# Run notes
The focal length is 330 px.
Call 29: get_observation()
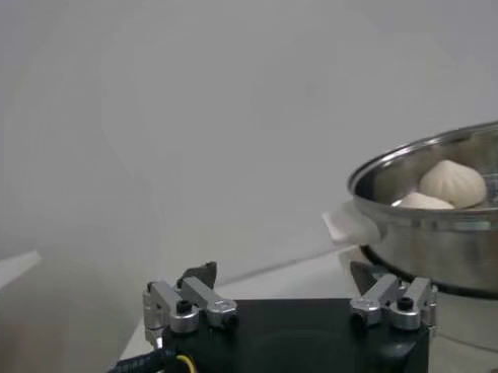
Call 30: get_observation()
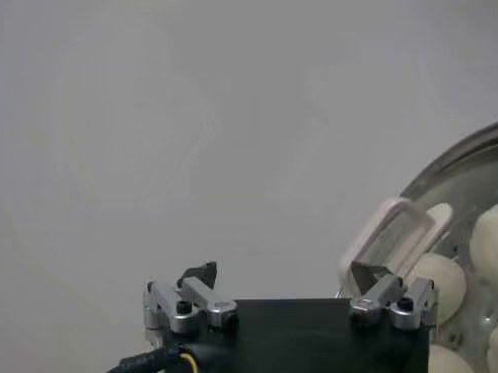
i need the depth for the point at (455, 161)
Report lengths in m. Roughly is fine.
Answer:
0.32 m
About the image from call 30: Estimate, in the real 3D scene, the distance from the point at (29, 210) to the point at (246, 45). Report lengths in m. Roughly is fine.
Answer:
0.47 m
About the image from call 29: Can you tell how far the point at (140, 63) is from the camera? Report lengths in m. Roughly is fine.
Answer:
0.62 m
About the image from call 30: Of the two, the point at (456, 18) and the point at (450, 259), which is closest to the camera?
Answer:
the point at (450, 259)
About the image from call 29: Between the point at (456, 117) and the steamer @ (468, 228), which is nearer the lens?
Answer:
the steamer @ (468, 228)
